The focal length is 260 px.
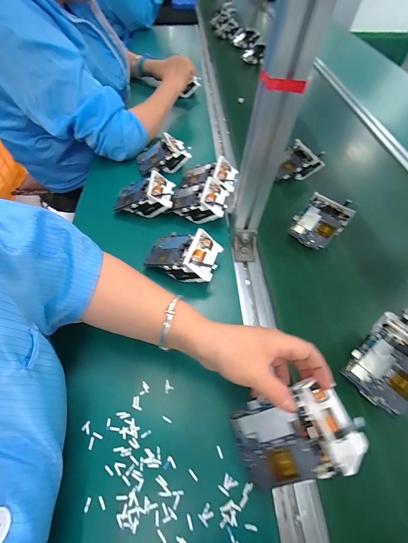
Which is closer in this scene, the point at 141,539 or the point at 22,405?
the point at 22,405

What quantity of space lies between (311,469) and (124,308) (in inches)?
9.36

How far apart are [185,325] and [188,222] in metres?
0.267

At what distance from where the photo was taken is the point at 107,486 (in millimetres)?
281

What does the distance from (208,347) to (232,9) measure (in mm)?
1932

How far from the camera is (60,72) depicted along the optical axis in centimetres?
48.0

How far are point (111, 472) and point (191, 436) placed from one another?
0.094 m

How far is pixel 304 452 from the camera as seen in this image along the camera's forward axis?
0.261 m

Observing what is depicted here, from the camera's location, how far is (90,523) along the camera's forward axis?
0.266m

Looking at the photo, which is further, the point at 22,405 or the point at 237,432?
the point at 237,432

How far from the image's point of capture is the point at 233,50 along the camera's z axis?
3.629 ft

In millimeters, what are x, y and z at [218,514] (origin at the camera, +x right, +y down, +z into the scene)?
(12, 245, 278)

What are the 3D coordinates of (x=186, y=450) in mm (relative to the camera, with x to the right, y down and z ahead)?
(-22, 201, 304)

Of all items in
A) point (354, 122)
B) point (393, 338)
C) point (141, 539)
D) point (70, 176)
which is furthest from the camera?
point (354, 122)

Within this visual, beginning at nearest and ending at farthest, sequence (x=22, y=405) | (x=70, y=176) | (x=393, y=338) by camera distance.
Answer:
1. (x=22, y=405)
2. (x=393, y=338)
3. (x=70, y=176)

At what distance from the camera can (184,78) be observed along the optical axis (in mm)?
701

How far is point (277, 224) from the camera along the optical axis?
1.597 feet

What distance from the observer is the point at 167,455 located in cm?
30.0

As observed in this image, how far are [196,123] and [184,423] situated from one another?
29.34 inches

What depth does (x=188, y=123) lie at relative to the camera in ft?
2.431

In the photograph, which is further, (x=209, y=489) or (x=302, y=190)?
(x=302, y=190)

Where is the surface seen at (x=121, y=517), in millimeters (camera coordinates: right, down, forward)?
(-85, 247, 270)

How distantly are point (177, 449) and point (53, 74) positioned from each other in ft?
2.284
